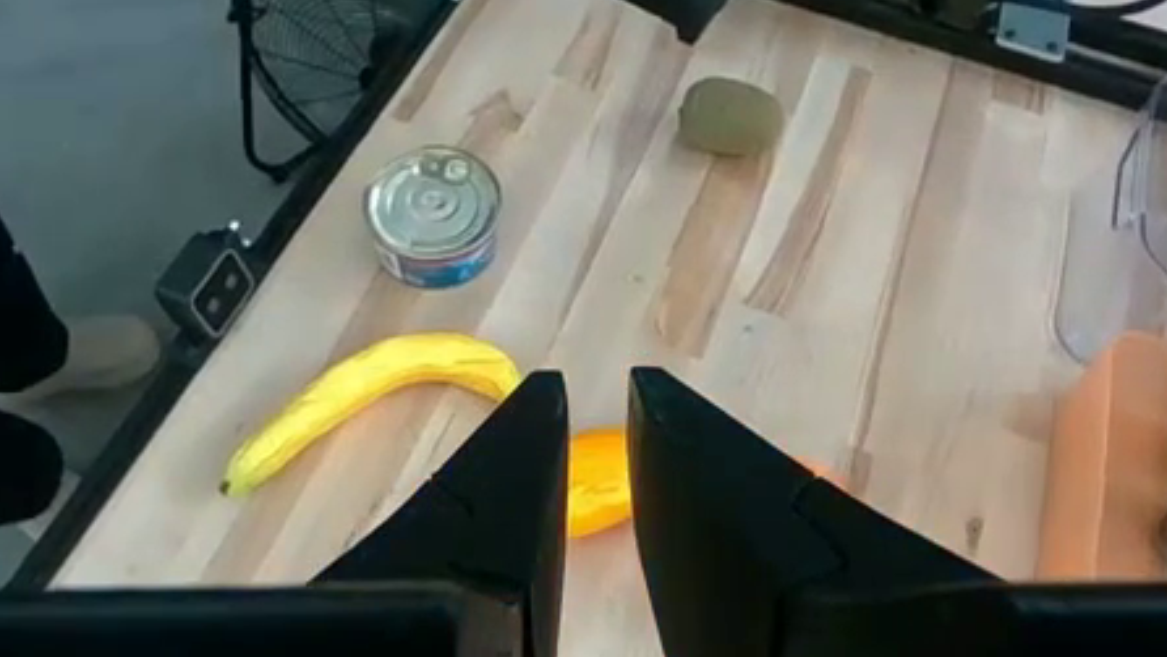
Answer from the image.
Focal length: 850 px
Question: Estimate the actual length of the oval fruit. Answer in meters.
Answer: 0.077 meters

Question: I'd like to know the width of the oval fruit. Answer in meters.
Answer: 0.054 meters

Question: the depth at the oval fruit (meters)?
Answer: 0.596 meters

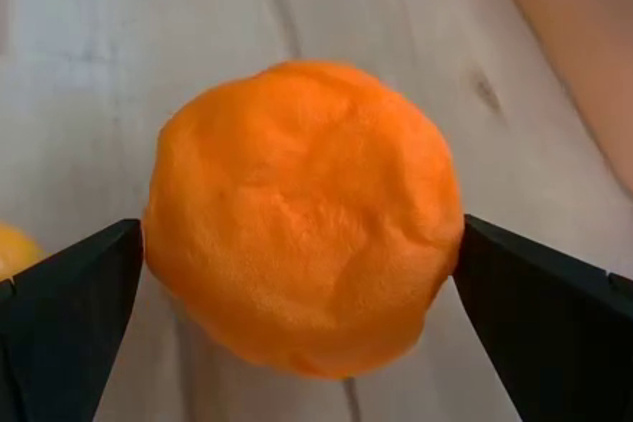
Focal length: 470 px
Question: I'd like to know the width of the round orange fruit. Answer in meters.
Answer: 0.061 meters

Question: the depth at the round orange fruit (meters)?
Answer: 0.088 meters

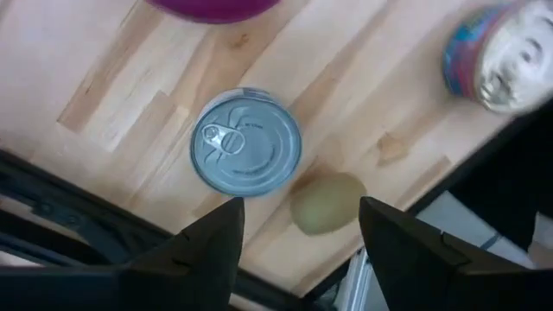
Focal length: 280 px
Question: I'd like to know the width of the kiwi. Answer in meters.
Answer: 0.049 meters

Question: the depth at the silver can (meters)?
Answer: 0.213 meters

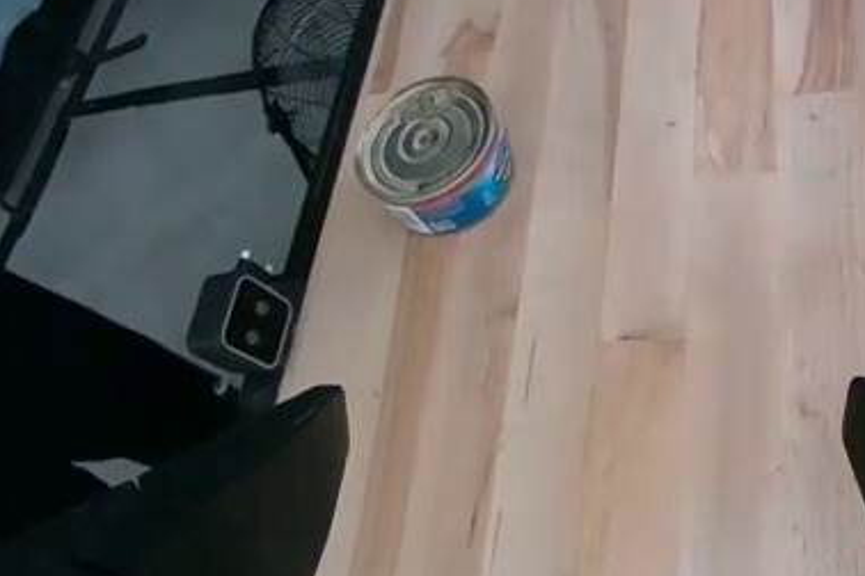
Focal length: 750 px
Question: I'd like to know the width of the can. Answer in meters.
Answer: 0.091 meters

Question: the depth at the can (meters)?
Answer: 0.414 meters

